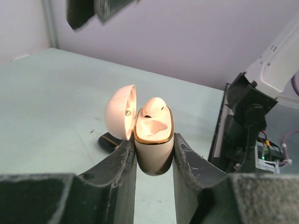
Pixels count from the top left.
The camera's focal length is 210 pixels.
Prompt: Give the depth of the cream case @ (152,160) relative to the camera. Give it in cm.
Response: about 11.3cm

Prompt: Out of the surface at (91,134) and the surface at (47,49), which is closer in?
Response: the surface at (91,134)

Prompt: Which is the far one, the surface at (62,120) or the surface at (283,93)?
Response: the surface at (283,93)

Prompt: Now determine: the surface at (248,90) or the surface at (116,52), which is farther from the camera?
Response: the surface at (116,52)

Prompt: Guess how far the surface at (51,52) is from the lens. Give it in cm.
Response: about 82.5cm

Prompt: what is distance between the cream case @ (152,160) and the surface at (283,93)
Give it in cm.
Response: about 70.8cm

